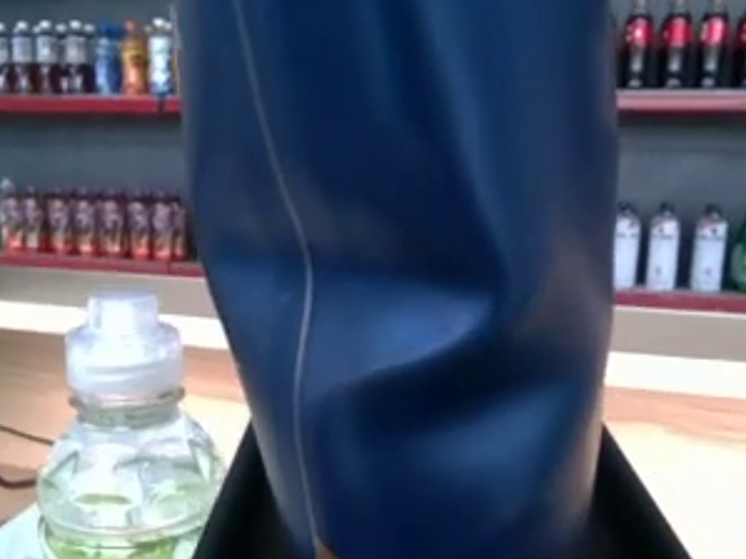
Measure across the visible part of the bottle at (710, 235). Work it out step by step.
True span ≈ 19.7 cm
Edge pixels: (704, 291), (714, 204)
Apparent span = √((714 - 704)² + (291 - 204)²) = 88 px
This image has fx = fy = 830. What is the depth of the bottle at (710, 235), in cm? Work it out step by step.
Distance = focal length × true span / apparent span = 830 × 19.7 / 88 = 185.8 cm
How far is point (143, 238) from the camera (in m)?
2.085
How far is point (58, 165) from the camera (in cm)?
230.6
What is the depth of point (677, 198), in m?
2.009
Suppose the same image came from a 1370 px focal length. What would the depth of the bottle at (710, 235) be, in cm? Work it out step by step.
Distance = focal length × true span / apparent span = 1370 × 19.7 / 88 = 306.7 cm
